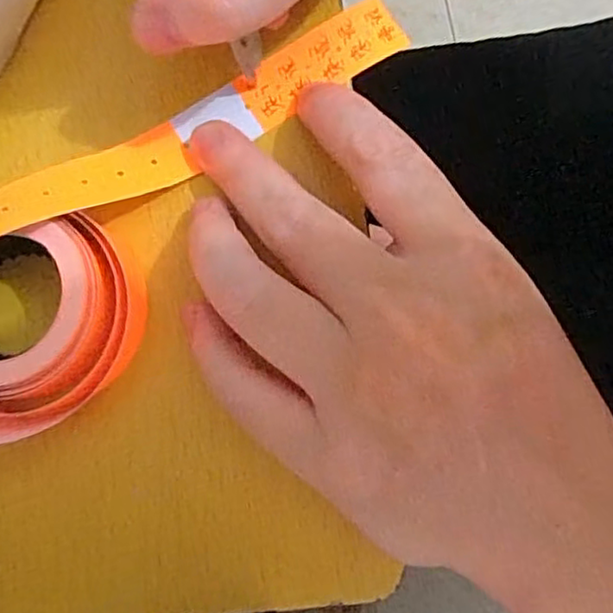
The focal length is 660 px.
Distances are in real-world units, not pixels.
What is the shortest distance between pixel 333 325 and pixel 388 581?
8.0 cm

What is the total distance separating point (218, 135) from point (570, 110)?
332mm

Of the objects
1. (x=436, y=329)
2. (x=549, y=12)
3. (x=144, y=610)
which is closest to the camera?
(x=436, y=329)

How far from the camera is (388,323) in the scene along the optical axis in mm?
166

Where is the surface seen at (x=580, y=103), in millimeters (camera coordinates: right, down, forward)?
(184, -138, 447)

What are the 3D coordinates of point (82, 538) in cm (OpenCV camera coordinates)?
(-6.5, 6.7, 19.5)

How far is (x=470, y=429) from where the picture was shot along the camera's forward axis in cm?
17.4

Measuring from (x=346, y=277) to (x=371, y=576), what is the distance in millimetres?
88

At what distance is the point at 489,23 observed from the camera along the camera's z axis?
1.070m

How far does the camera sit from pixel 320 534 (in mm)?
198

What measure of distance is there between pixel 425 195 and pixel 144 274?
8.9cm

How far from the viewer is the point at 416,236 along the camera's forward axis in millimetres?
175

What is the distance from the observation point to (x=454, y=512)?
0.179m

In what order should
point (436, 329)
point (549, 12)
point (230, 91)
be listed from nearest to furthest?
point (436, 329)
point (230, 91)
point (549, 12)

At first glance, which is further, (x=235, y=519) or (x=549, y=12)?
(x=549, y=12)

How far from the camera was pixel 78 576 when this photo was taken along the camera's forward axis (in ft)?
0.633

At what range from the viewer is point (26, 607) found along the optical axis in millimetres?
191

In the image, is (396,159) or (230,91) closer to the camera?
(396,159)

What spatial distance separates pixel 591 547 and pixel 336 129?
0.135 metres

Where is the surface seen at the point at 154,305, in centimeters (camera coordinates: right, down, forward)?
(-4.7, -0.1, 20.4)

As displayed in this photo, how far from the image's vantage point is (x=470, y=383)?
171mm

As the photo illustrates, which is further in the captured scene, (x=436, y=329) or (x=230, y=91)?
(x=230, y=91)

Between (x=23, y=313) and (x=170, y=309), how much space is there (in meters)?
0.045
